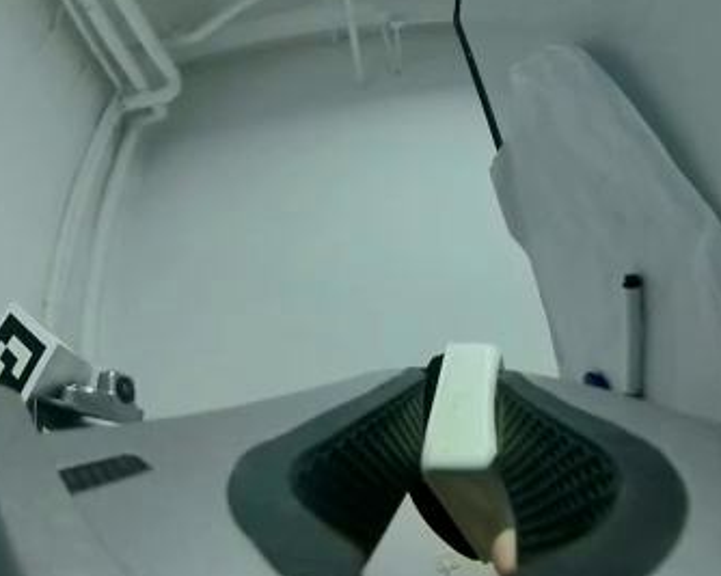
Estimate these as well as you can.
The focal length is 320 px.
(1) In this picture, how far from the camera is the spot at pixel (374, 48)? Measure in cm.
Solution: 194.9 centimetres.
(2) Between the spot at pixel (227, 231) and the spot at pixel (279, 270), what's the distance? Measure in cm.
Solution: 37.8 centimetres.
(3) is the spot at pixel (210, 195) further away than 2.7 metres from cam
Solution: Nope.
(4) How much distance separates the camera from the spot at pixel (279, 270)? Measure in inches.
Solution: 63.2 inches.
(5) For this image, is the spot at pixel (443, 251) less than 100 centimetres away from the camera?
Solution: Nope.
